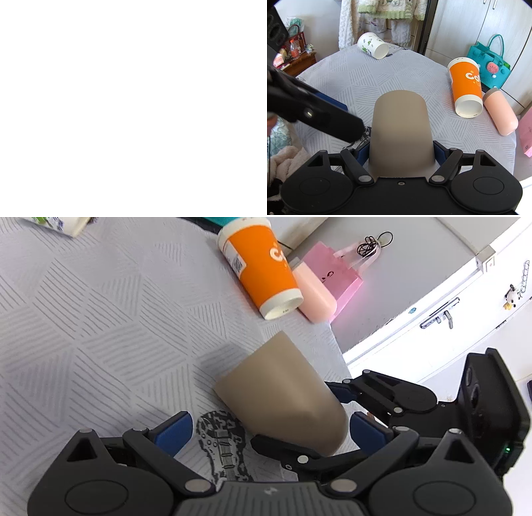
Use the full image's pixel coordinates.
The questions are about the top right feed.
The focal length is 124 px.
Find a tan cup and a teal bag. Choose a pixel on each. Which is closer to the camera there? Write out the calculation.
Tan cup: pixel (401, 130), depth ~ 10.9 cm
Teal bag: pixel (489, 66), depth ~ 54.1 cm
Compare the depths: 10.9 < 54.1
Closer to the camera: tan cup
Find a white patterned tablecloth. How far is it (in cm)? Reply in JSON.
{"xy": [366, 79], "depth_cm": 26.6}
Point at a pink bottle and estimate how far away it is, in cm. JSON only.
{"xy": [501, 112], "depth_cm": 21.5}
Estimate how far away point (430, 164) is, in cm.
9.9
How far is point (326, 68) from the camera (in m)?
0.28
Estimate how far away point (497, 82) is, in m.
0.58
